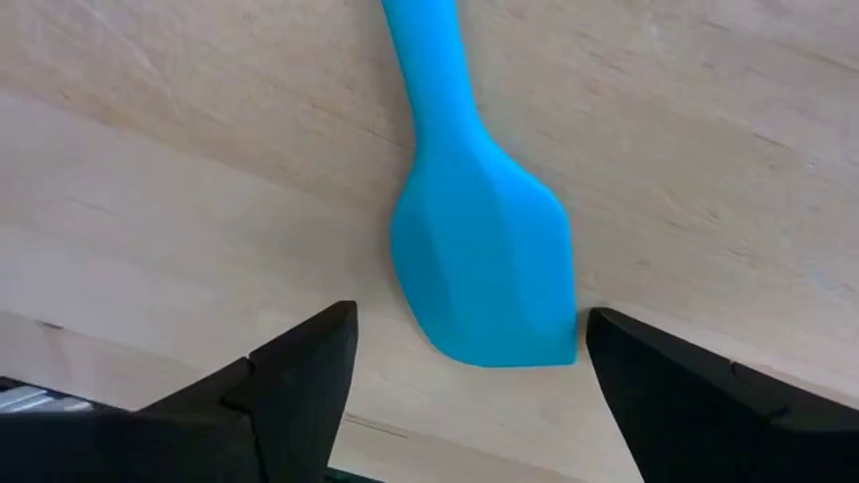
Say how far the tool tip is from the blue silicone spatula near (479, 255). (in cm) approximately 2.2 cm
